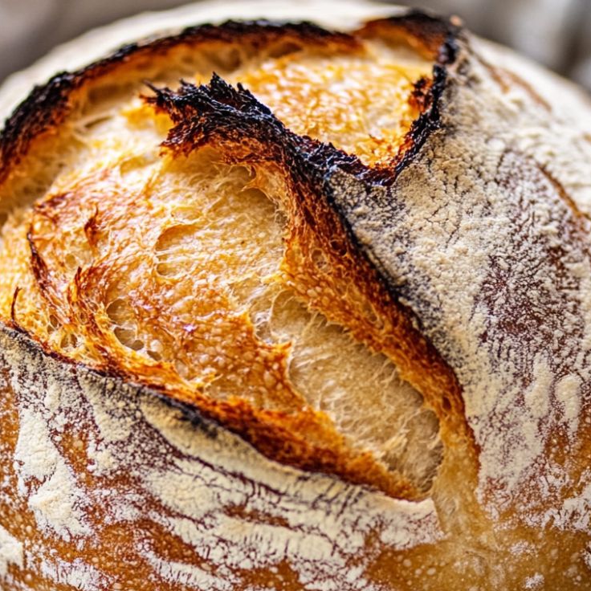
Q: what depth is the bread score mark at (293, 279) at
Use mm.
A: Around 314 millimeters.
